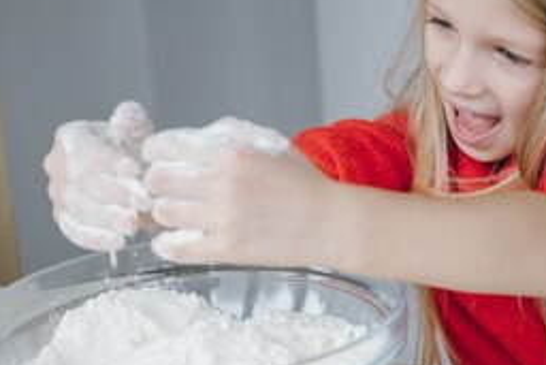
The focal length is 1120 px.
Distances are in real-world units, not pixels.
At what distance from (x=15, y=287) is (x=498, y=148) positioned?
55 centimetres

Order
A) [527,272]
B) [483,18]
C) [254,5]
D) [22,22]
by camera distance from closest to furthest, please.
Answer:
1. [527,272]
2. [483,18]
3. [22,22]
4. [254,5]

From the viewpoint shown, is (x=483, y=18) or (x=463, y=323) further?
(x=463, y=323)

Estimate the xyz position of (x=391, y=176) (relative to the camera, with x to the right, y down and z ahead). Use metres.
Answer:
(0.15, -0.01, 1.41)

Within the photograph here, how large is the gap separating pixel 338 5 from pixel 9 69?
0.73 m

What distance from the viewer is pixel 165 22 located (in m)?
2.33

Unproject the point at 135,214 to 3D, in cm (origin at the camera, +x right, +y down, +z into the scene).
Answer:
(-10, 2, 88)

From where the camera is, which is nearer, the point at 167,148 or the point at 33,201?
the point at 167,148

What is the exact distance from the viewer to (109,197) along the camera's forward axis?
2.90 ft

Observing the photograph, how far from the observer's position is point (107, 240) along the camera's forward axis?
2.95 feet

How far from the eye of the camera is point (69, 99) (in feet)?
7.05

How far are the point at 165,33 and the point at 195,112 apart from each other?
0.18m

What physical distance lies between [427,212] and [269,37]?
164cm

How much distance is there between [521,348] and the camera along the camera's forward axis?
1.30 m

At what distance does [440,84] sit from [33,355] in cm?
51

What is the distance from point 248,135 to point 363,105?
1.65 metres

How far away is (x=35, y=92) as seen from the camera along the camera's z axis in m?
2.08

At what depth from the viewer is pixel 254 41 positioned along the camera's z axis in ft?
8.03

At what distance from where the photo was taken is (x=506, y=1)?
1.11 meters

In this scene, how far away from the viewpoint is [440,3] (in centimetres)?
115

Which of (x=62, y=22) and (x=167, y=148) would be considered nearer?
(x=167, y=148)

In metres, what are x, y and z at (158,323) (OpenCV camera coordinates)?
(-0.09, 0.11, 0.92)

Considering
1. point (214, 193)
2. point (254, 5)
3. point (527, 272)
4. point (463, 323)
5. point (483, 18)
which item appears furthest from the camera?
point (254, 5)
